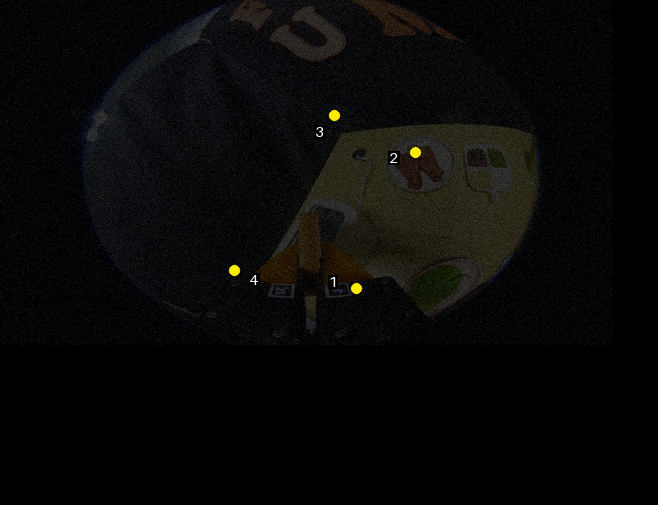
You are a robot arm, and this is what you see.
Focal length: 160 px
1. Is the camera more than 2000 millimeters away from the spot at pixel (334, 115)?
no
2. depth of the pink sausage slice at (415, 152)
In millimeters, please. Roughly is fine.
355 millimeters
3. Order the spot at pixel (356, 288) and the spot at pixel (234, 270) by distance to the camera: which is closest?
the spot at pixel (356, 288)
